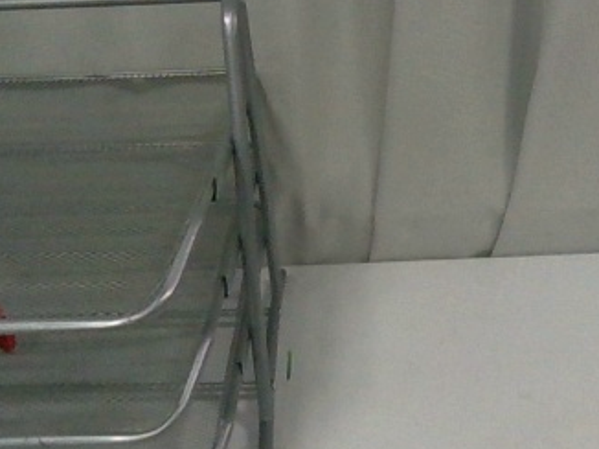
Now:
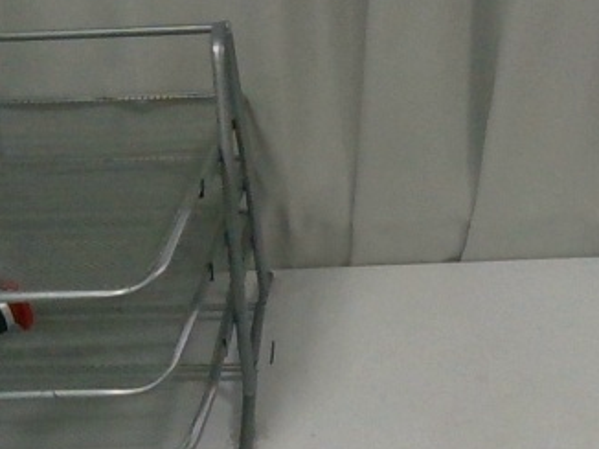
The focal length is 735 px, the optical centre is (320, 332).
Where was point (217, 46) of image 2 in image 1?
[229, 17]
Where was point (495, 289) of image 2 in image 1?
[533, 290]
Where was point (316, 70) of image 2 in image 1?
[338, 44]
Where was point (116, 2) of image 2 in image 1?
out of view
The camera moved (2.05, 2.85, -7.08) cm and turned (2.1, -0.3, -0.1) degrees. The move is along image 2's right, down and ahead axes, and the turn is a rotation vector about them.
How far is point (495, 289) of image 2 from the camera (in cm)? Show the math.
Match in image 1: (533, 290)
Lens distortion: small
Without the rotation = (533, 290) rotated by (-2.1, 0.3, 0.1) degrees = (537, 317)
Shift in x = 537 − 495 = 42 px
Pixels from centre = 537 − 320 = 217 px
Depth = (focal length × move right − pixels from centre × move ahead) / shift = (735 × 2.05 − 217 × (-7.08)) / 42 = (1506.75 − (-1536.36)) / 42 = 3043.11 / 42 = 72.5 cm
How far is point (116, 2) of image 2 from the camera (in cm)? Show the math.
Match in image 1: out of view, so can't triangulate
Depth ≈ 61.4 cm
